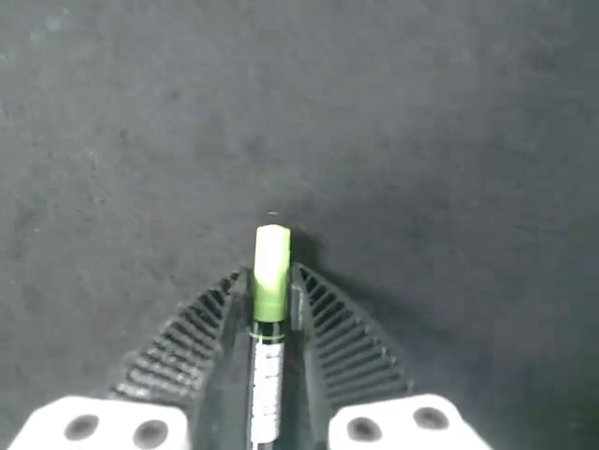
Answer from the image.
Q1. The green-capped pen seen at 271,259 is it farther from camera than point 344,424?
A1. yes

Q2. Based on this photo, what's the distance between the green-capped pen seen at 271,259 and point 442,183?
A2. approx. 2.2 in

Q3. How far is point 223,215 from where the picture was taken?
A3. approx. 5.3 in

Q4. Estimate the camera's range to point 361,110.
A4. approx. 5.1 in

